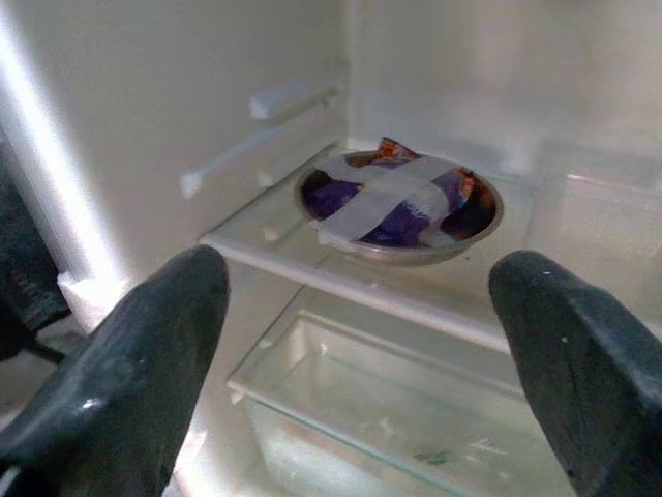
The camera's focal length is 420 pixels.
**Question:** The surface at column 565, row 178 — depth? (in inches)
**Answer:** ~15.4 in

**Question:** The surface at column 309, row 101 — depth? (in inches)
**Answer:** ~15.9 in

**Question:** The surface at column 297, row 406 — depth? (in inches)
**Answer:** ~16.7 in

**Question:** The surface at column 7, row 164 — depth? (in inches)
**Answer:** ~8.0 in

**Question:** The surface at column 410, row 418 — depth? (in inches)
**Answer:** ~17.8 in

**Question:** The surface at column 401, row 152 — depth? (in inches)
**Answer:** ~14.7 in

